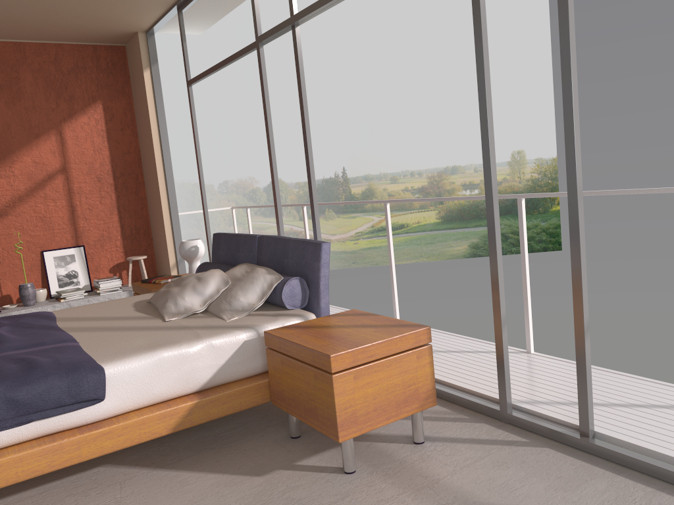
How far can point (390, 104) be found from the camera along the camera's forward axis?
22842mm

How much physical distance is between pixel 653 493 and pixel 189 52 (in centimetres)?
2408

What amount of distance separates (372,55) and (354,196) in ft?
18.1

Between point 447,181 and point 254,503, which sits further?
point 447,181

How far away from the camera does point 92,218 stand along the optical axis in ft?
22.8

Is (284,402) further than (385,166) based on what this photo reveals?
No

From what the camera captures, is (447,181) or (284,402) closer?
(284,402)

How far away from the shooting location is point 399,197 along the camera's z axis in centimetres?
2328

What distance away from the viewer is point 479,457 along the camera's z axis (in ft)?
8.52

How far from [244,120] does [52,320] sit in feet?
68.0

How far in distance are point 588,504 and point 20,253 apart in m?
6.00

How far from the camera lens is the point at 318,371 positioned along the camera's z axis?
253 centimetres

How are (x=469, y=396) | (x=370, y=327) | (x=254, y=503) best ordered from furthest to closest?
(x=469, y=396)
(x=370, y=327)
(x=254, y=503)

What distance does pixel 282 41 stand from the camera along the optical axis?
23.0m

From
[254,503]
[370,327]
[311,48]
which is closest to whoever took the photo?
[254,503]

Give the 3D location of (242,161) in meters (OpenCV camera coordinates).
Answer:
(-3.85, -3.71, 23.77)

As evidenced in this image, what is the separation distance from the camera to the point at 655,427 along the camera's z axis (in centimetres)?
255

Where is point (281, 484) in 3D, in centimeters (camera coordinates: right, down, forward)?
(-24, 101, 253)

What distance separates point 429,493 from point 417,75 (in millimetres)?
21860

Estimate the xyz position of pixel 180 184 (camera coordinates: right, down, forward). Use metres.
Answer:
(-6.48, -2.82, 24.18)

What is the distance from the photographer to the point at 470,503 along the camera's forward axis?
225 cm

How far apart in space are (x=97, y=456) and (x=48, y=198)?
4918 millimetres

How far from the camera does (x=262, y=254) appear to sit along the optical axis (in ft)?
12.9
